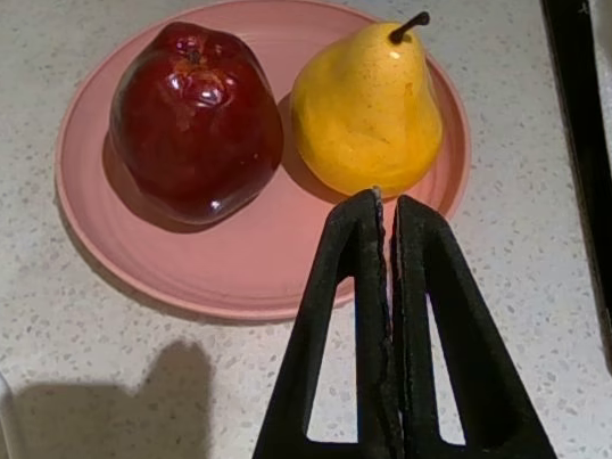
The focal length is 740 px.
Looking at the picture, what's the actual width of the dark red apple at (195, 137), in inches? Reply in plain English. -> From the image, the width of the dark red apple at (195, 137) is estimated at 2.8 inches.
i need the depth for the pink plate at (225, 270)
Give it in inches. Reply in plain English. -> In this image, the depth of the pink plate at (225, 270) is roughly 12.7 inches.
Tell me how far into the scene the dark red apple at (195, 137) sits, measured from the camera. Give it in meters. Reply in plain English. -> The camera is separated from the dark red apple at (195, 137) by 0.282 meters.
